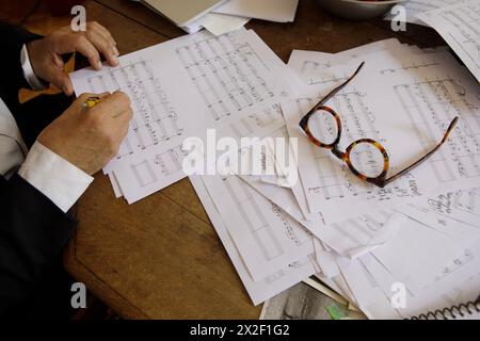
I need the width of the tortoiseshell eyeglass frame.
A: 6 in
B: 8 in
A
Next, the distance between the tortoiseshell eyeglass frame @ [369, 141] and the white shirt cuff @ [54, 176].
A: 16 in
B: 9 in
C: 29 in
A
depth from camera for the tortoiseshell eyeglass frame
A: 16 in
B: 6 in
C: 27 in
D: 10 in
C
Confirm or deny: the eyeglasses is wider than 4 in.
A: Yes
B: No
A
